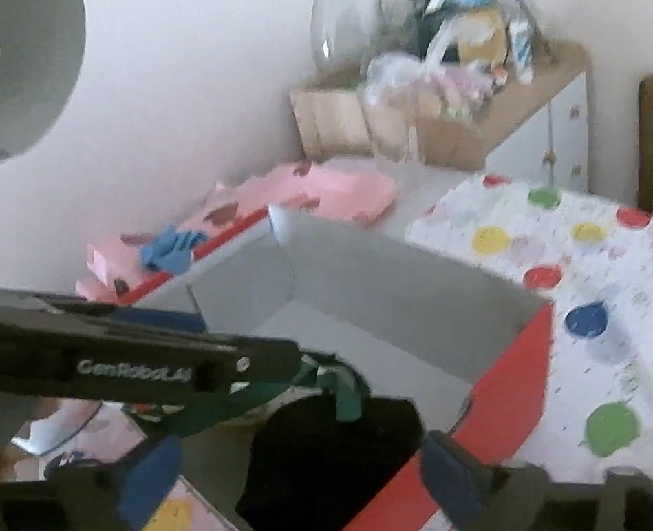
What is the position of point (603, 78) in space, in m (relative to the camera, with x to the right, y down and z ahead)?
(0.638, -0.445, 1.009)

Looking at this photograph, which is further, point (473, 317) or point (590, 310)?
point (590, 310)

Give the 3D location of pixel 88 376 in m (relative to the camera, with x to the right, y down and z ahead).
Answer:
(-0.071, 0.032, 0.139)

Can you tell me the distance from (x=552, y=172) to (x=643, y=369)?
25.31 inches

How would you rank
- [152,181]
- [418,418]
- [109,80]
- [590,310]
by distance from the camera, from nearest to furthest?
[418,418], [590,310], [109,80], [152,181]

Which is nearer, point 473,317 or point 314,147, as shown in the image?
point 473,317

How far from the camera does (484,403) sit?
0.250 m

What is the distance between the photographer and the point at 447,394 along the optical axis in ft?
1.237

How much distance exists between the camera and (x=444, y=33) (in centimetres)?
77.3

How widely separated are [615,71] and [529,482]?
1.197 m

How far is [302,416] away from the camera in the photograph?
0.308 metres

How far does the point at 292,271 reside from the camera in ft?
1.630

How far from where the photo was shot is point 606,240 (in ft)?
1.606

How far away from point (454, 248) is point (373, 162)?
0.276 metres

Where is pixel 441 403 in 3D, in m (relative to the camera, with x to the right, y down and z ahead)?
(0.088, 0.103, 0.372)

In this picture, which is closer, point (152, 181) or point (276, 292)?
point (276, 292)

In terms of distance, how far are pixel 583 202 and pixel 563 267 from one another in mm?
138

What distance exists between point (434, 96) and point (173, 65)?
383mm

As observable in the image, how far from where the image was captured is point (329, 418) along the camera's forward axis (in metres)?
0.308

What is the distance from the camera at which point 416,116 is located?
655 mm

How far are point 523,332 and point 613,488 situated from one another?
197mm

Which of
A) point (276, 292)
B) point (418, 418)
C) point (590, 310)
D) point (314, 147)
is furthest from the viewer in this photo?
point (314, 147)

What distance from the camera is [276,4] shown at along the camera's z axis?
79.1 centimetres
